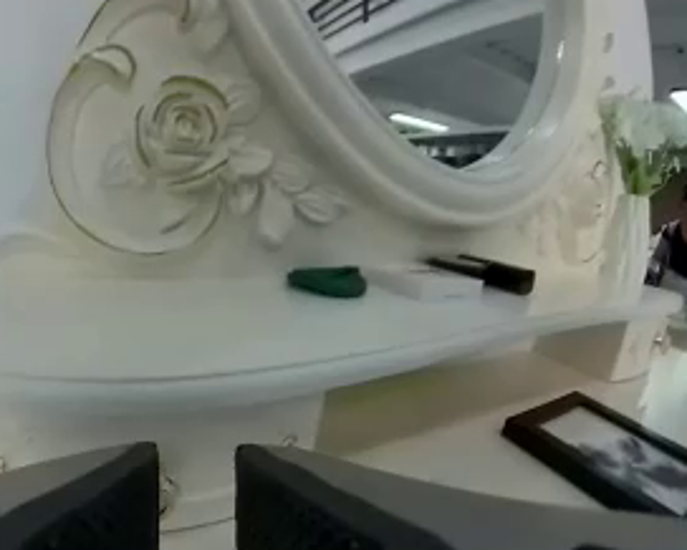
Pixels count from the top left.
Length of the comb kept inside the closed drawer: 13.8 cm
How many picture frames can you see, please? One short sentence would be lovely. There is one picture frame.
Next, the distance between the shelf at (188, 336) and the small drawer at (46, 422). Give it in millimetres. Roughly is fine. Around 69 mm
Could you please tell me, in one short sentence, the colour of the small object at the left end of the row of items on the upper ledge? It is dark green.
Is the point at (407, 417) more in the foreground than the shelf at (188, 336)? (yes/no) No
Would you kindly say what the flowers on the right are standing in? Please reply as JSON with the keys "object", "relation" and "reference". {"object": "flowers", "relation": "in", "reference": "vase"}
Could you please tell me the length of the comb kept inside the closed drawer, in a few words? It is 13.8 cm.
